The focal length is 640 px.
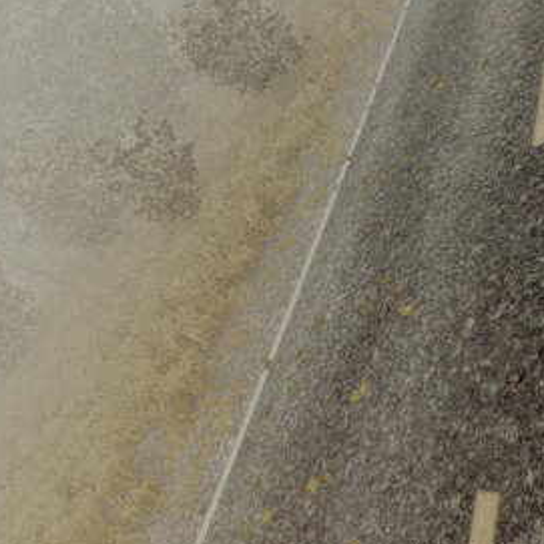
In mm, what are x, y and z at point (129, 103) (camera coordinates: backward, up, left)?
(-25377, 6841, 5850)

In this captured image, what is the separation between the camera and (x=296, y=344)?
25.8 feet

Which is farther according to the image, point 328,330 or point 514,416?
point 328,330

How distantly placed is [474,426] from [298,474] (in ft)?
6.55

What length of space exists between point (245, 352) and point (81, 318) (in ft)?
37.5

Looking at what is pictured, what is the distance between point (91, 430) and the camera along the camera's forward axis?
476 inches

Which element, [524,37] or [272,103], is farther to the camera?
[272,103]

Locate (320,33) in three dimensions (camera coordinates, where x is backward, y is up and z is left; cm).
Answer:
(-1704, 639, -121)

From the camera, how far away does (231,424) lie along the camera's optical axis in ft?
27.1

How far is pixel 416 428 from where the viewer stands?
5.30 m

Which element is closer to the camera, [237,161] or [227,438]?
[227,438]

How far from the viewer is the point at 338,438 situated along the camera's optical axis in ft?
19.8

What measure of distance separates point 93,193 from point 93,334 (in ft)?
22.1

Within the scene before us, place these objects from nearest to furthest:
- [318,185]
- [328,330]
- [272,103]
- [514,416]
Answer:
1. [514,416]
2. [328,330]
3. [318,185]
4. [272,103]

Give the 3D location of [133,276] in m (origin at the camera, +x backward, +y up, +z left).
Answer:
(-16.63, -0.08, 3.70)

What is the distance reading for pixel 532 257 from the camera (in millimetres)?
5446

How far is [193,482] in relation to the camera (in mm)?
7997

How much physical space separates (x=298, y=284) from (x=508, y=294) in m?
3.86

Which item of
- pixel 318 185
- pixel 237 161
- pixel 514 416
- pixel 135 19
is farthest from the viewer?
pixel 135 19

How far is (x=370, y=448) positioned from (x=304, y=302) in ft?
10.0

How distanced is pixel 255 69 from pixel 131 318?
22.0 feet

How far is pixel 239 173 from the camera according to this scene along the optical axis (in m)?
14.1

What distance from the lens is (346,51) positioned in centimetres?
1458
